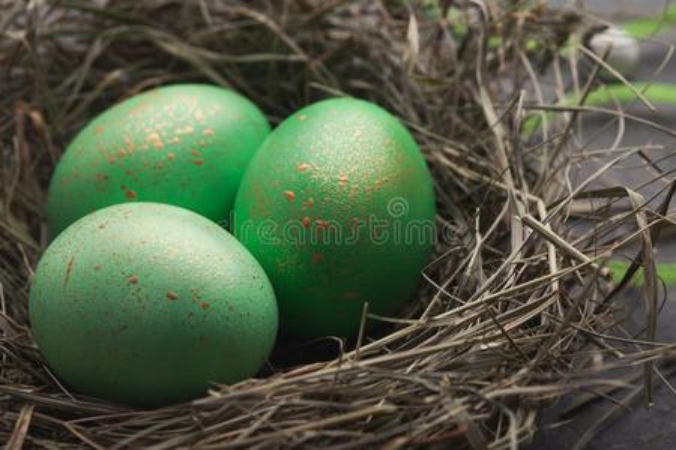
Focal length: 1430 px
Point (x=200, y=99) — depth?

around 37.4 cm

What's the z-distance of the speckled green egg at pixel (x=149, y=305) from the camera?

around 31.0 cm

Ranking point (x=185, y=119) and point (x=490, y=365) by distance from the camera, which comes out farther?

point (x=185, y=119)

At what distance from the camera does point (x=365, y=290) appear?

around 34.2 cm

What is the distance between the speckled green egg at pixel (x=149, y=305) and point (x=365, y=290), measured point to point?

around 5.7 cm

